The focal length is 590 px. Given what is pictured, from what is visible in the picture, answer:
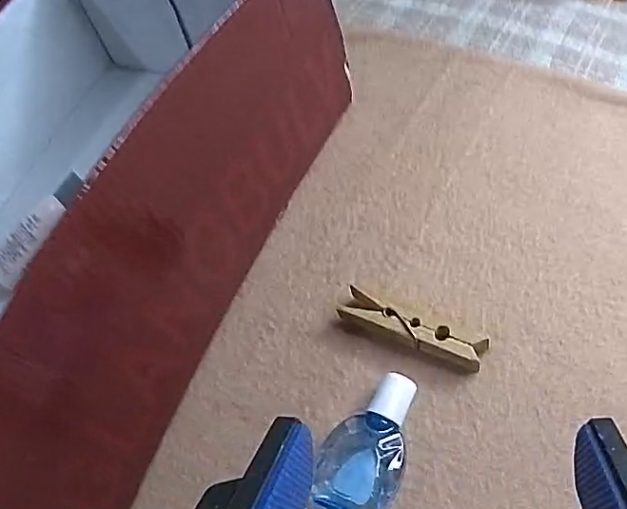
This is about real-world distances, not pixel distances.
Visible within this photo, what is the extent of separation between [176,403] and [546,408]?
14.8cm

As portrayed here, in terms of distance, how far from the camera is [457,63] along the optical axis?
29.7 centimetres

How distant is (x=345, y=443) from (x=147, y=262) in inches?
3.66

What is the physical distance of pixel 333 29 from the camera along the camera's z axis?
0.842 feet

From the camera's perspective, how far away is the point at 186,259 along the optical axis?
0.217 m

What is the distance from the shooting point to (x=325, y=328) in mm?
237

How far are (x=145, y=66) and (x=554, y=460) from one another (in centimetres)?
32.4

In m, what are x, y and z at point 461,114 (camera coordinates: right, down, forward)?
(0.071, -0.070, 0.278)

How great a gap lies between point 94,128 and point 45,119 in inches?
1.47

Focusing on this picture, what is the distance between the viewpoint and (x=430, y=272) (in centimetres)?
23.8

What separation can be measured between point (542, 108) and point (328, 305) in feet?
0.469

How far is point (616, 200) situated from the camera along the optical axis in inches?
9.16

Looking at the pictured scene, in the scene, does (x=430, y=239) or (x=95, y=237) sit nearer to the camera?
(x=95, y=237)

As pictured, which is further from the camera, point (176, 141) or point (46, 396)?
point (176, 141)

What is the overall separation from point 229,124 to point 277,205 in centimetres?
5.8

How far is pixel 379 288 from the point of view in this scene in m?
0.241

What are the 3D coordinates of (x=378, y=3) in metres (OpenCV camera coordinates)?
(0.035, -0.158, 0.344)

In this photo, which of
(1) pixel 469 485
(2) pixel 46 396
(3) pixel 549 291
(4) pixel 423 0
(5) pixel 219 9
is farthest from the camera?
(4) pixel 423 0

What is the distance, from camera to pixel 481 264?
0.234m

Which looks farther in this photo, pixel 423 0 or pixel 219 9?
pixel 423 0

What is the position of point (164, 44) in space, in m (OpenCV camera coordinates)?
(-0.093, -0.124, 0.329)

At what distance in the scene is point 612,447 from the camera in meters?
0.091

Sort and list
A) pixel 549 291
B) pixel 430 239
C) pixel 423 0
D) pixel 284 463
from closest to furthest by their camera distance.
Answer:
1. pixel 284 463
2. pixel 549 291
3. pixel 430 239
4. pixel 423 0
